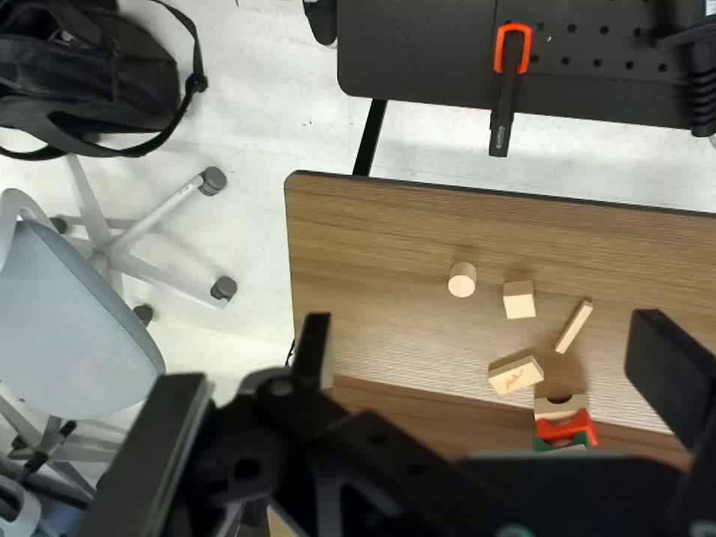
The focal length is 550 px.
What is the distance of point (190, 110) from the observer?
144.9 centimetres

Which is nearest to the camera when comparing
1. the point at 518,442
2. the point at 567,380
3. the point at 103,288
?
the point at 567,380

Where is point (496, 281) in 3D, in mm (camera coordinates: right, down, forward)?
(157, 15, 611)

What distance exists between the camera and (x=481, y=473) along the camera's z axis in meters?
0.083

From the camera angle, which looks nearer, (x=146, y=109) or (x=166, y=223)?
(x=146, y=109)

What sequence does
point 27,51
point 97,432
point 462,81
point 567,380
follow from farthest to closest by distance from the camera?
point 97,432
point 27,51
point 567,380
point 462,81

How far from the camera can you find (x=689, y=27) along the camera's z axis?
40.1 cm

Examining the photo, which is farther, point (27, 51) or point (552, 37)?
point (27, 51)

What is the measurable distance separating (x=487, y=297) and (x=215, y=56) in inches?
41.10

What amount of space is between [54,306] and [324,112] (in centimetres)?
75.0

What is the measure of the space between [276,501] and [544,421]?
61.3cm

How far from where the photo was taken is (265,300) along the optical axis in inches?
66.94

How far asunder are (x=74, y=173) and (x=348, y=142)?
717 millimetres

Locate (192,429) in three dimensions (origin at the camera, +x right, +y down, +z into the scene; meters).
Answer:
(-0.030, 0.029, 0.100)

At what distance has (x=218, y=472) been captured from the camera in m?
0.111

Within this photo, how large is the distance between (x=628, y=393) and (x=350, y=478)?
2.120ft

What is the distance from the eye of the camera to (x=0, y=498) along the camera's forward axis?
1.774 meters

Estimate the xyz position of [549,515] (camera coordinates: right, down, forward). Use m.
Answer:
(0.028, 0.036, 0.078)

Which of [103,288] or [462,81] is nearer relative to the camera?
[462,81]

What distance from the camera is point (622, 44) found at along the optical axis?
0.439m

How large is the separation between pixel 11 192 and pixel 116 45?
374mm

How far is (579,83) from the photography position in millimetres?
469

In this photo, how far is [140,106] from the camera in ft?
4.089
